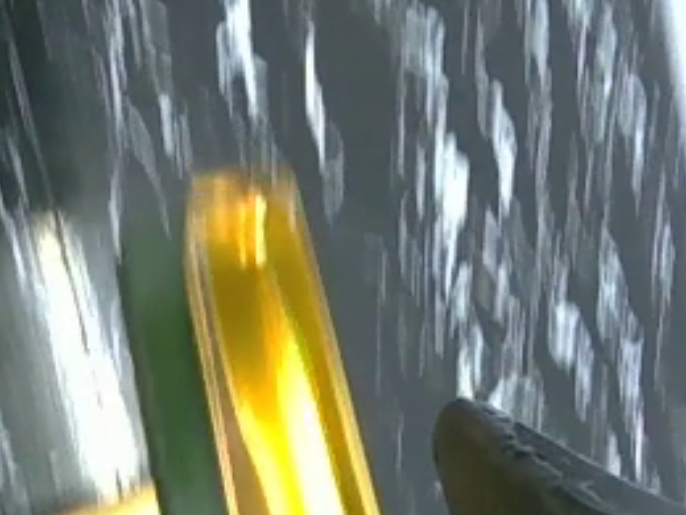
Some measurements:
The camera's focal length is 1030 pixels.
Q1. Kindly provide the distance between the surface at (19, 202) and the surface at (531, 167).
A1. approx. 34.9 cm

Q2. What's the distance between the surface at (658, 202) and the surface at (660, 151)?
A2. approx. 3.5 cm

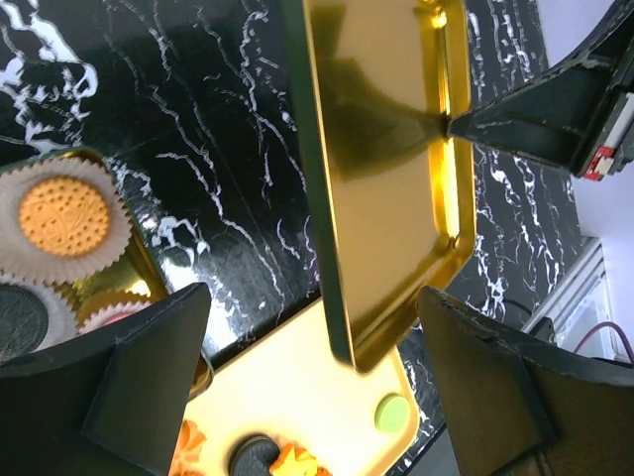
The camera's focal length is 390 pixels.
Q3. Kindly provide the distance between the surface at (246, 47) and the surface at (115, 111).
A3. approx. 11.4 cm

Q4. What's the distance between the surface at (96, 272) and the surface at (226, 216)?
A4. approx. 10.2 cm

